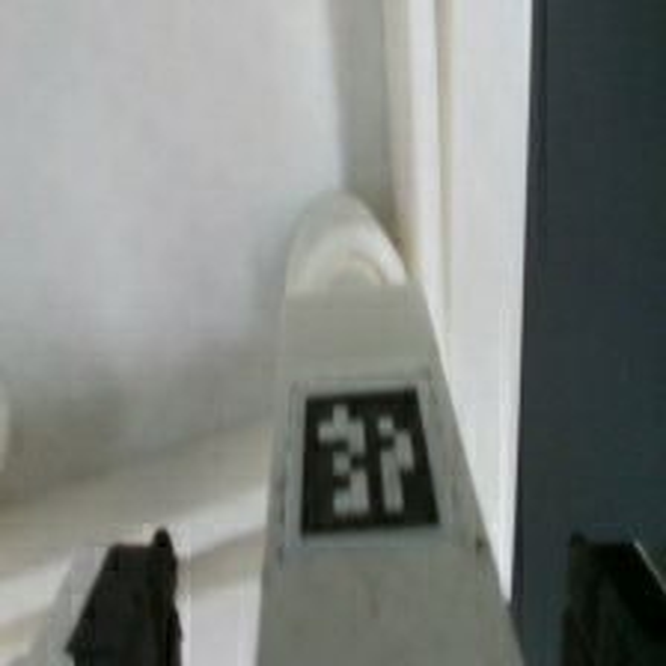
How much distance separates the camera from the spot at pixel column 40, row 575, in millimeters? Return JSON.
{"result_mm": 122}

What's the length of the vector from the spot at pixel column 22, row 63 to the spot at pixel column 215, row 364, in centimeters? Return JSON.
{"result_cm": 6.8}

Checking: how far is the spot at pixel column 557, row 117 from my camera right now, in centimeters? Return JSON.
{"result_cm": 15.2}

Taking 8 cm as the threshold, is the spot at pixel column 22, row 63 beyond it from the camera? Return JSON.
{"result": true}

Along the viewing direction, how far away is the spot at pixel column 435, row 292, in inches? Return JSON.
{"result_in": 4.9}

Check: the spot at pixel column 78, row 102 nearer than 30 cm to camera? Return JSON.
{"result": true}

